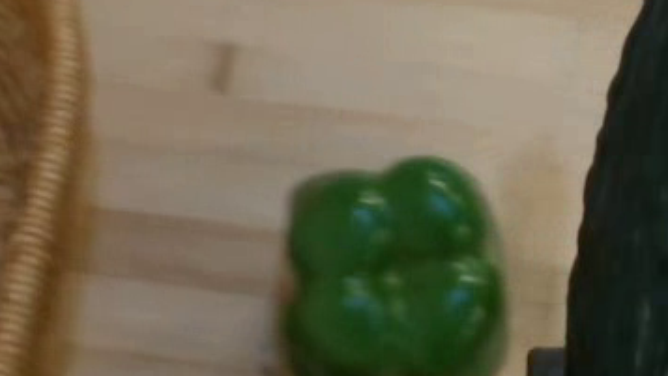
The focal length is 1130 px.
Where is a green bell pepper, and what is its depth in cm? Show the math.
Position in the image: (399, 298)
Opposite edges: (296, 275), (498, 269)
Apparent size = √((498 - 296)² + (275 - 269)²) = 202 px
True size ≈ 5.3 cm
Depth = focal length × true size / apparent size = 1130 × 5.3 / 202 = 29.6 cm
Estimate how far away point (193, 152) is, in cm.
39.4
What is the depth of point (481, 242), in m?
0.300
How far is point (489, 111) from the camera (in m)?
0.394
